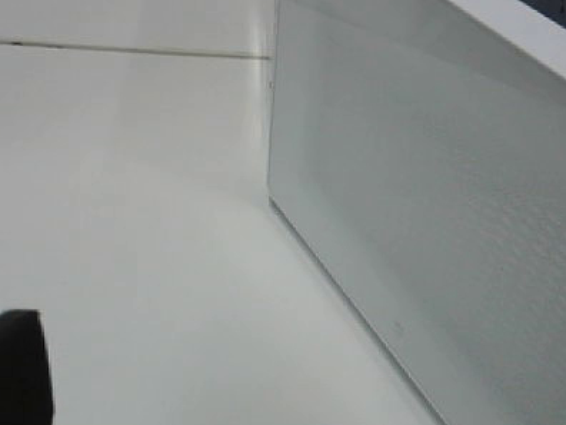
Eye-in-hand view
| the microwave at (525,92) distance from viewpoint | 29.9 cm. |
| the microwave at (525,92) horizontal side vs hand | Right. |
